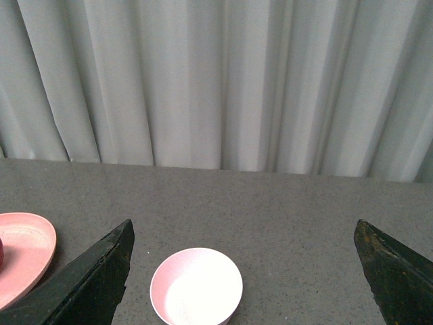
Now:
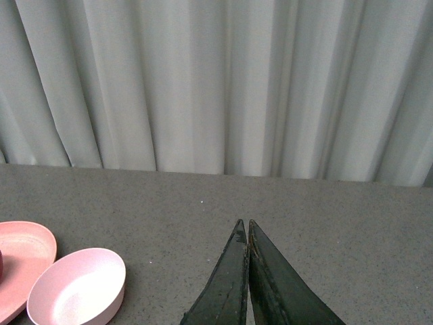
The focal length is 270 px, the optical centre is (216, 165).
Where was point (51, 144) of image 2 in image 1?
[50, 139]
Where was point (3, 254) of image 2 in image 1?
[4, 244]
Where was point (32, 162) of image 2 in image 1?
[31, 156]
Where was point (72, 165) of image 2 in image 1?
[71, 160]
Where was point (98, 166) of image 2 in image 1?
[96, 160]
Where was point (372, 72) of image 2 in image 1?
[365, 69]
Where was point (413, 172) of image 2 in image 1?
[404, 168]
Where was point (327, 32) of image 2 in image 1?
[321, 30]
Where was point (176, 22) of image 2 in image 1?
[174, 18]
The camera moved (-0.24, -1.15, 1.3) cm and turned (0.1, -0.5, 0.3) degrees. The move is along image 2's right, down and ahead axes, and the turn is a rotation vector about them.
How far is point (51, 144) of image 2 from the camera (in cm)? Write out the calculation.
In image 1: (50, 139)
Lens distortion: small
With the camera's turn undone = (50, 139) rotated by (-0.1, 0.5, -0.3) degrees = (53, 140)
Shift in y = 140 - 144 = -4 px, too small to triangulate
Depth by eye ≈ 67.9 cm
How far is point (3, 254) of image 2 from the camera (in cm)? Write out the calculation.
In image 1: (4, 244)
Lens distortion: small
With the camera's turn undone = (4, 244) rotated by (-0.1, 0.5, -0.3) degrees = (8, 245)
Shift in y = 245 - 254 = -9 px, too small to triangulate
Depth by eye ≈ 45.7 cm
